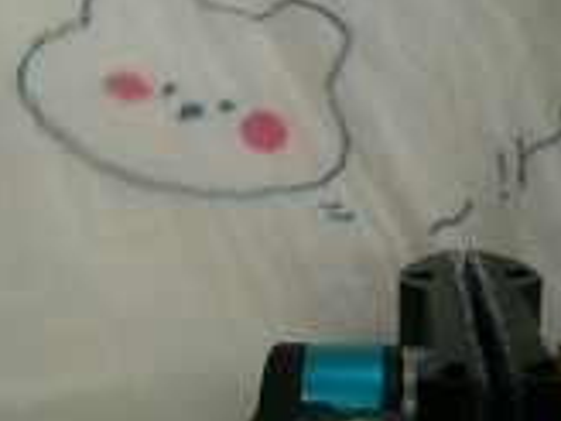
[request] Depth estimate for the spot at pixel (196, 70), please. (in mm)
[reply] It's roughly 122 mm from the lens.
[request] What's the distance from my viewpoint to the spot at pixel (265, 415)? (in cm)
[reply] Depth: 7.7 cm.
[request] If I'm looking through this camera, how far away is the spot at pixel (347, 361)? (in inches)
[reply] 3.2 in, roughly.
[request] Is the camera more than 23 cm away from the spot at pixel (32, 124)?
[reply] No.
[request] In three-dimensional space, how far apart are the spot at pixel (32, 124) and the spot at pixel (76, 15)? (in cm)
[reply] I'd say 2.4 cm.
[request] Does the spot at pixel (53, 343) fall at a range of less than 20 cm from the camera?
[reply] Yes.
